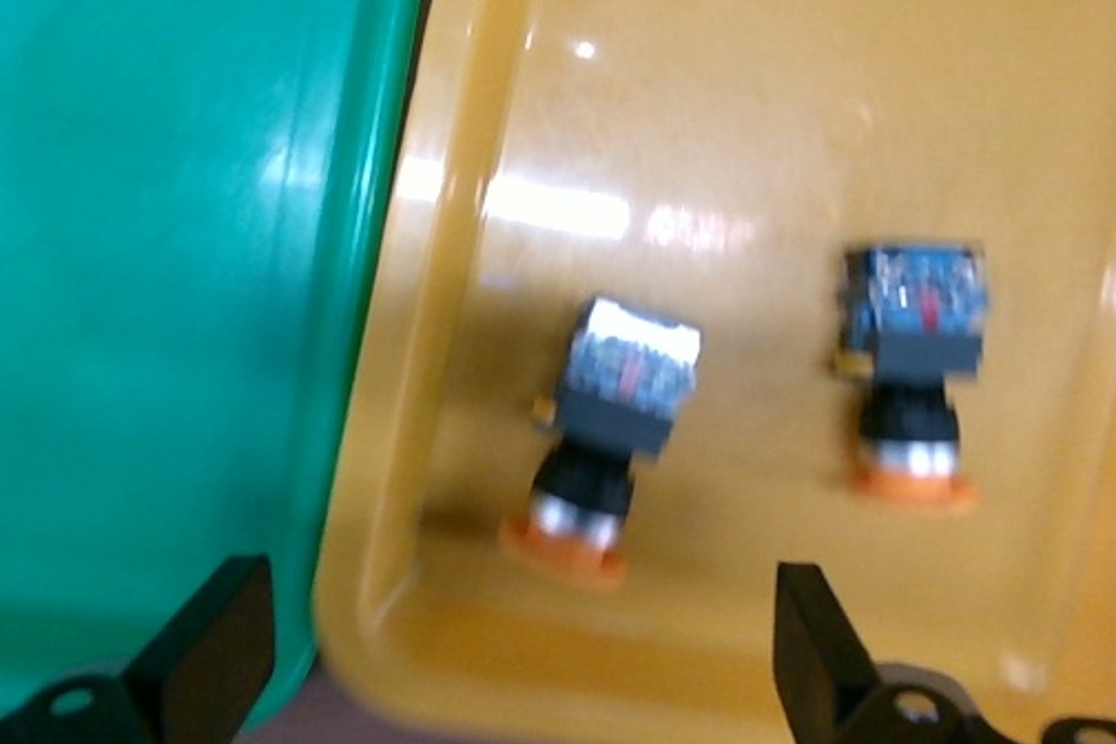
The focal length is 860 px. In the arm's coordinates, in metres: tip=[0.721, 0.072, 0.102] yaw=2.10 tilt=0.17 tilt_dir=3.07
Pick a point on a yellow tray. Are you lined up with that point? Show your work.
Yellow tray: at (787, 1)
Going straight down, the gripper lands at: (519, 469)
Gap right in the picture ≈ 0.085 m
Gap up in the picture ≈ 0.147 m
Picture right, in the arm's axes = (cos(yaw), sin(yaw)) = (cos(2.10), sin(2.10)) = (-0.505, 0.863)
Picture up, in the arm's axes = (-sin(yaw), cos(yaw)) = (-0.863, -0.505)
Move = gap right * picture right + gap up * picture up = 0.085 * (-0.505, 0.863) + 0.147 * (-0.863, -0.505) = (-0.170, -0.001) m
Goal = tip + move = (0.721, 0.072) + (-0.170, -0.001) = (0.551, 0.071) m
Distance to move = sqrt((-0.170)^2 + (-0.001)^2) = 0.170 m
Lined up (within 0.02 m)? 0.170 >= 0.02, so no
